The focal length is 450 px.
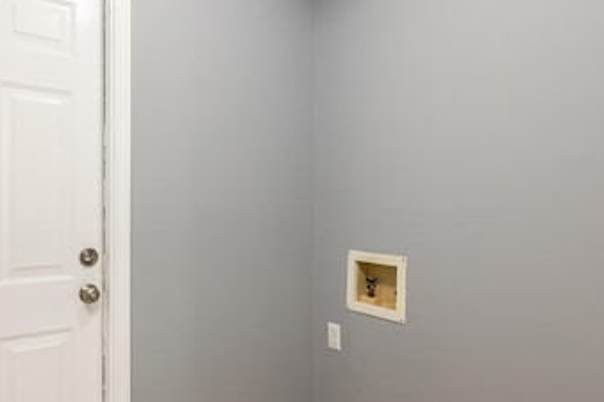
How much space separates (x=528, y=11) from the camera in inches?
58.8

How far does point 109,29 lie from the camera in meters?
1.49

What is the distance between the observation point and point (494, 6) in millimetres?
1566

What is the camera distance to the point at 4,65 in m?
1.30

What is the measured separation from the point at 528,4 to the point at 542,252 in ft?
2.49

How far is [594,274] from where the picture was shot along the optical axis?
1.35m

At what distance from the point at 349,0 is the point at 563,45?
897 millimetres

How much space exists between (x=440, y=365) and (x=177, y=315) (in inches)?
38.1

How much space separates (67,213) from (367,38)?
4.45 feet

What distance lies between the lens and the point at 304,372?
209 cm

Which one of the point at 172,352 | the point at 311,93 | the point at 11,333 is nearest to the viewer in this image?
the point at 11,333

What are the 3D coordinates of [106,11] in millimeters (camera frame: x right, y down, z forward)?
(-686, -653, 1509)

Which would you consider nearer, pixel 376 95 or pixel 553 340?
pixel 553 340

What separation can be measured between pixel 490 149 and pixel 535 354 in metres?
0.65

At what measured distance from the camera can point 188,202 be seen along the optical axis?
5.48 feet

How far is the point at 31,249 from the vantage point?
1.35 m

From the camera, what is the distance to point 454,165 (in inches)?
65.0

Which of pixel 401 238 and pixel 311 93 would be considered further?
pixel 311 93

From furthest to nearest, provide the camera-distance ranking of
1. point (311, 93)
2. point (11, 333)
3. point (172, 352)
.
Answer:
point (311, 93)
point (172, 352)
point (11, 333)

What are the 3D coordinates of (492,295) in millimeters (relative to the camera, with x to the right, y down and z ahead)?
(604, 312, 1547)

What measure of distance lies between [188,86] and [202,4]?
332 millimetres

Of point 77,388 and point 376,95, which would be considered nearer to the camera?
point 77,388

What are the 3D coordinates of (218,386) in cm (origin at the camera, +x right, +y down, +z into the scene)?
(-34, 75, 176)
